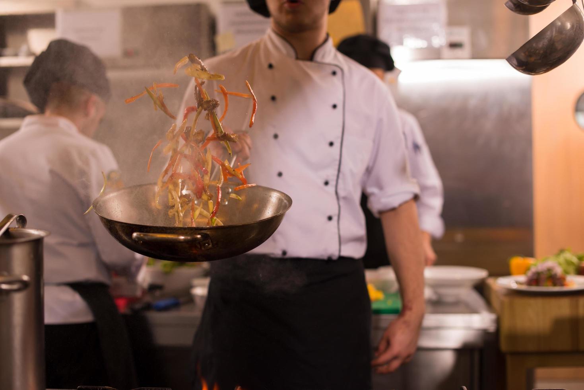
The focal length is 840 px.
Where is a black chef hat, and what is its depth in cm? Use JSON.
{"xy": [65, 71], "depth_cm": 235.7}
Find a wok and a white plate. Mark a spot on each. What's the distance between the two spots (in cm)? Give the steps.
Wok: pixel (191, 241), depth ≈ 162.0 cm
White plate: pixel (454, 276), depth ≈ 286.6 cm
Difference across the image ≈ 77.0 cm
Depth difference = 286.6 - 162.0 = 124.6 cm
Straight-line distance = √(difference across the image² + depth difference²) = √(77.0² + 124.6²) = 146.5 cm
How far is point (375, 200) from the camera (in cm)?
238.5
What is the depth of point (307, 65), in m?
2.295
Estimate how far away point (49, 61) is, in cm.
233.1
